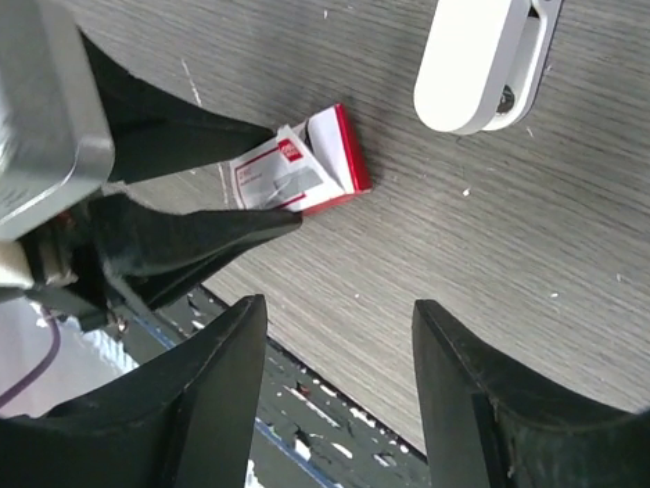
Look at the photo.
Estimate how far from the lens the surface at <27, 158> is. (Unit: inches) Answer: 3.8 in or so.
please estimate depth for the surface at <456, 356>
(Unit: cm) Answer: Estimated at 9.8 cm.
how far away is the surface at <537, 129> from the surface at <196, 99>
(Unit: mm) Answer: Just about 185 mm.
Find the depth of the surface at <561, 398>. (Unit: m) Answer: Somewhere near 0.076 m.
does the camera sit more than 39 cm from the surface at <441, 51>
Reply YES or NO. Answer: NO.
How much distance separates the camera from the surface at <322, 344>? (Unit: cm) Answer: 28.2 cm or so.
